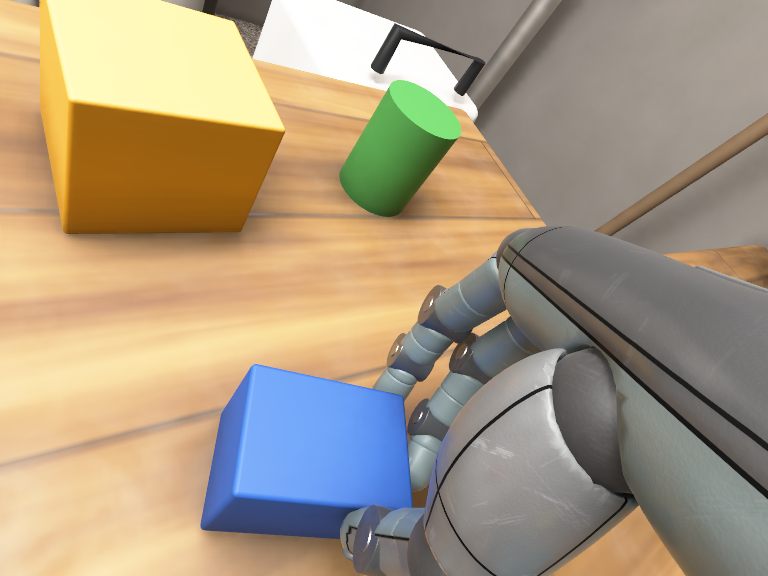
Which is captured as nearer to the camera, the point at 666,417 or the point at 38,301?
the point at 666,417

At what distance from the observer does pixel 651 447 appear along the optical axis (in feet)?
0.219

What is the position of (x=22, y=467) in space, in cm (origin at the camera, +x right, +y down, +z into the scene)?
(-13.1, 6.5, 16.7)

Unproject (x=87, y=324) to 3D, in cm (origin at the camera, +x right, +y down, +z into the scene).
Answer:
(-13.3, 1.6, 20.7)

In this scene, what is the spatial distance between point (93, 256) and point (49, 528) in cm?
12.1

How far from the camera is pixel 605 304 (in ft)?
0.287

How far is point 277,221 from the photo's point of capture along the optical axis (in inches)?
11.92

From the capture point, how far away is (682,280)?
8.2cm

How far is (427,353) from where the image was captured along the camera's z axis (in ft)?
0.644

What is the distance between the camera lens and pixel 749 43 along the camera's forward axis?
1.102 metres

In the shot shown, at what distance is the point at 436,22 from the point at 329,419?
2.007 metres

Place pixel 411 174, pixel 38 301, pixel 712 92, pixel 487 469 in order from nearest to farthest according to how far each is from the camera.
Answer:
pixel 487 469 → pixel 38 301 → pixel 411 174 → pixel 712 92

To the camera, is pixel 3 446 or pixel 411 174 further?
pixel 411 174

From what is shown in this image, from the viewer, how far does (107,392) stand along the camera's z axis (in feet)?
0.640

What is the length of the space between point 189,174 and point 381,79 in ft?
2.634

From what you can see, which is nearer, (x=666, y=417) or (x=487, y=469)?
(x=666, y=417)

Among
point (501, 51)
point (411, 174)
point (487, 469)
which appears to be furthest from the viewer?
point (501, 51)

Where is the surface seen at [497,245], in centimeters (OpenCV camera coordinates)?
(10.5, -3.9, 42.7)

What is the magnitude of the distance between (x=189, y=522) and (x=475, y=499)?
0.143 m

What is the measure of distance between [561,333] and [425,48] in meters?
1.238

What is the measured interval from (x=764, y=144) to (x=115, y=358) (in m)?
1.408

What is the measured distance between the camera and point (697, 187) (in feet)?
3.966

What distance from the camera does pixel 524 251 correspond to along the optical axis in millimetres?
124
